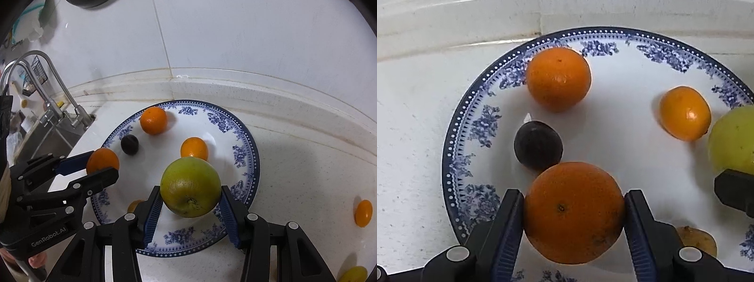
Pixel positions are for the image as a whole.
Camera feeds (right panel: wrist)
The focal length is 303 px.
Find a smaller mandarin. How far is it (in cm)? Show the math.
Pixel: (685, 113)
Edge pixels: (670, 89), (697, 139)
Apparent size = sqrt((697 - 670)^2 + (139 - 89)^2) = 57 px
Actual size: about 3.5 cm
Distance = focal length * actual size / apparent size = 303 * 3.5 / 57 = 18.6 cm
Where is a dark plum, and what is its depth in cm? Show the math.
Pixel: (538, 145)
Edge pixels: (520, 163), (554, 130)
Apparent size = sqrt((554 - 520)^2 + (163 - 130)^2) = 47 px
Actual size: about 2.6 cm
Distance = focal length * actual size / apparent size = 303 * 2.6 / 47 = 16.8 cm
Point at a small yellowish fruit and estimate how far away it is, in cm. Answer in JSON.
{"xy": [697, 238], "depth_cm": 12.8}
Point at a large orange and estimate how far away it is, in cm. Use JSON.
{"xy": [573, 212], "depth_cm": 10.2}
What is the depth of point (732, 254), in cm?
13.6
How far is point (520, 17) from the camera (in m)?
0.232
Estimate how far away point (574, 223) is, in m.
0.101
